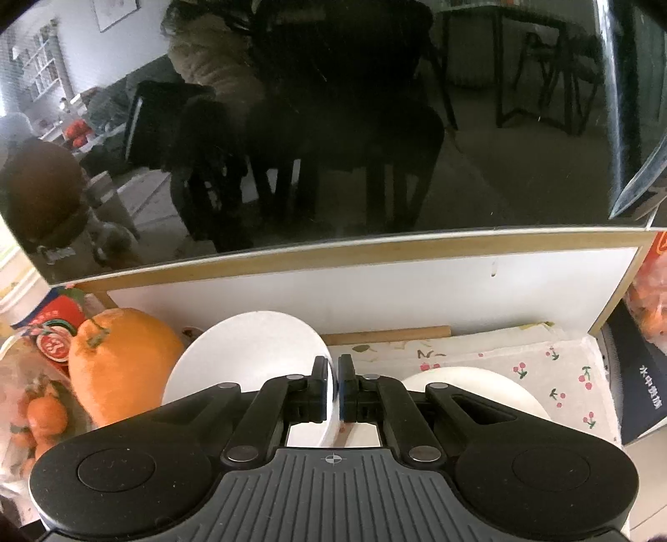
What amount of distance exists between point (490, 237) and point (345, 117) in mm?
122

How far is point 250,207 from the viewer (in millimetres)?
110

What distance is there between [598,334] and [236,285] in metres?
0.344

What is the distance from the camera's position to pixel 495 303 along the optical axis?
0.202m

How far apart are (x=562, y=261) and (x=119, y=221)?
259mm

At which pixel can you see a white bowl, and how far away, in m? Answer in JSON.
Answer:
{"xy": [249, 355], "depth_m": 0.165}

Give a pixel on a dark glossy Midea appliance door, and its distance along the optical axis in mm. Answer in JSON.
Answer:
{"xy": [333, 124], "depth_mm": 89}

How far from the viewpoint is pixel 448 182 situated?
0.328ft

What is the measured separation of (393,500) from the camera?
45 millimetres

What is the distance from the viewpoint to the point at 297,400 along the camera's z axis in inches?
3.58

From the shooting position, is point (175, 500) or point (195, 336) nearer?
point (175, 500)

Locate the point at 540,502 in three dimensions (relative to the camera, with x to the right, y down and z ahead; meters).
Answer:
(0.037, 0.038, 0.036)

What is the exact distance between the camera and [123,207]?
0.352ft

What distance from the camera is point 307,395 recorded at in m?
0.094

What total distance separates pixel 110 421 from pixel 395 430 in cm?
17.6

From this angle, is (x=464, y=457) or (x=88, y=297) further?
(x=88, y=297)

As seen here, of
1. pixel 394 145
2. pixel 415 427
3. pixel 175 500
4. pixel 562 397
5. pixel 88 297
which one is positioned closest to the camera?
pixel 175 500

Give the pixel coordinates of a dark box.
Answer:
(638, 383)

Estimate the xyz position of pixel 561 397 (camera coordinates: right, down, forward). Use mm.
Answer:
(152, 73, 158)

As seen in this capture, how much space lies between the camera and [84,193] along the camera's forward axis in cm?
10.0
